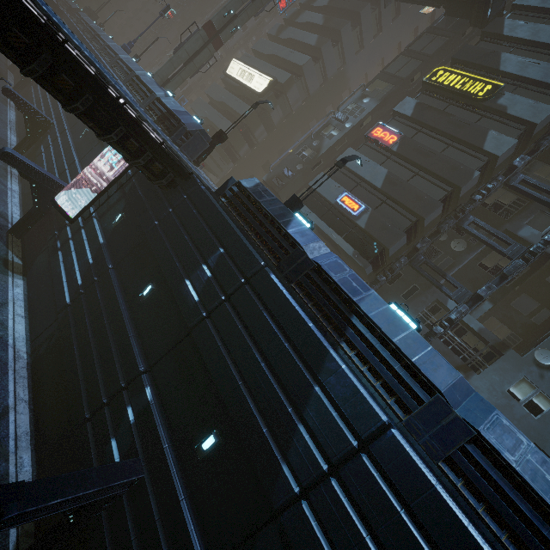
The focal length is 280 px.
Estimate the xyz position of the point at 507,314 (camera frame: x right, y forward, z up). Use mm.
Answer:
(17250, 20406, -2902)

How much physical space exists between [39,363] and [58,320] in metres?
2.07

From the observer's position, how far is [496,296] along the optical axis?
1856cm

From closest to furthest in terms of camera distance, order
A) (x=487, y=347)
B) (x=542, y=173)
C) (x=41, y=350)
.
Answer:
1. (x=41, y=350)
2. (x=487, y=347)
3. (x=542, y=173)

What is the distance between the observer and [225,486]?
303 inches

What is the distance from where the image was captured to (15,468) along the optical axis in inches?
401

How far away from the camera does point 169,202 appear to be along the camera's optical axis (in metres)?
13.5

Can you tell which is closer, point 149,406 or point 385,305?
point 385,305

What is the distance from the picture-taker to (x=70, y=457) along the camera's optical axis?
1023 cm

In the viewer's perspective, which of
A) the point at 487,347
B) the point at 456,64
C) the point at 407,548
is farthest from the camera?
the point at 456,64

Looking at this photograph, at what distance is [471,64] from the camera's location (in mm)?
21156

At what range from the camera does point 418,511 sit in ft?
19.0

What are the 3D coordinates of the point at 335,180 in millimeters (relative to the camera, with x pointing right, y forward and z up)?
(4929, 22375, 7656)

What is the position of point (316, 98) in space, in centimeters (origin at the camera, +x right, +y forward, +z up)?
(557, 3675, 2360)

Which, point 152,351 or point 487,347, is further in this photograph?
point 487,347

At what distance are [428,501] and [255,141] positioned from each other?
3865cm

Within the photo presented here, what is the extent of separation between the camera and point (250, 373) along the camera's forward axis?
8.42m

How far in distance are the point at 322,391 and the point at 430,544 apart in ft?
11.7

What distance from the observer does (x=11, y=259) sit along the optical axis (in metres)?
16.8

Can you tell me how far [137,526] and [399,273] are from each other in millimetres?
19516

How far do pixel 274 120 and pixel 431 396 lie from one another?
1460 inches

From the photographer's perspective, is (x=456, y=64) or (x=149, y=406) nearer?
(x=149, y=406)

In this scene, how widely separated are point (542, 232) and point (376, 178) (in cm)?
1097
